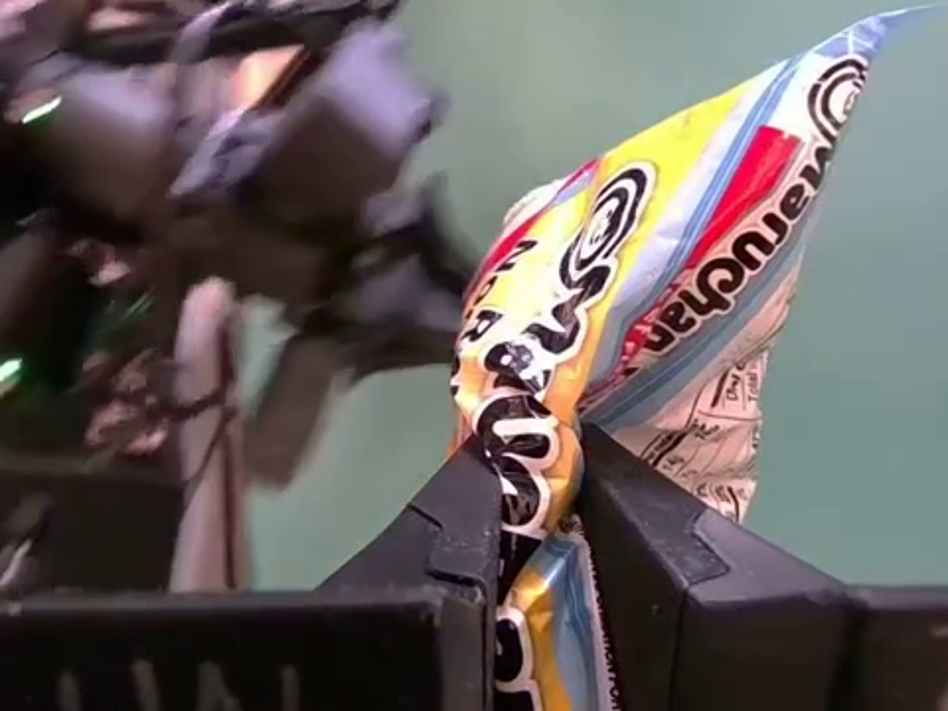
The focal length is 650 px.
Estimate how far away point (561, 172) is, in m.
0.308
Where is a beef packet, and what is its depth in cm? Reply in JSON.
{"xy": [632, 293], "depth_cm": 9.1}
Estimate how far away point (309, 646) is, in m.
0.034
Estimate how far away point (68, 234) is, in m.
0.213
